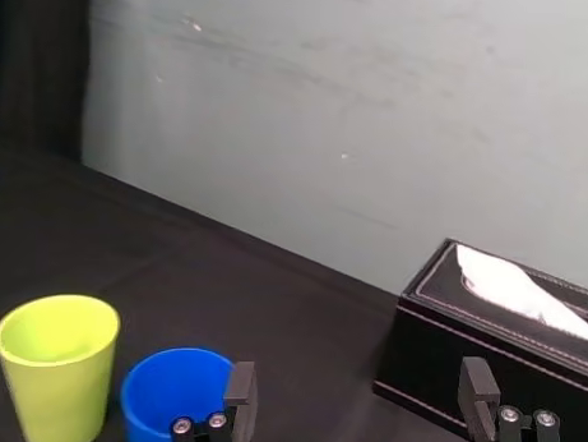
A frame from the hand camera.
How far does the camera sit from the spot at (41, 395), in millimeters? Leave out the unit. 283
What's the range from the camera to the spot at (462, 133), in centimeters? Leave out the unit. 69.5
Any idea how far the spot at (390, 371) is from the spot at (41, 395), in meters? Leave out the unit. 0.237
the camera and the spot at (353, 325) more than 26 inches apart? No
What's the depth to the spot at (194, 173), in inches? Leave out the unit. 38.4
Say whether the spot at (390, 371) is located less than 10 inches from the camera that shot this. No
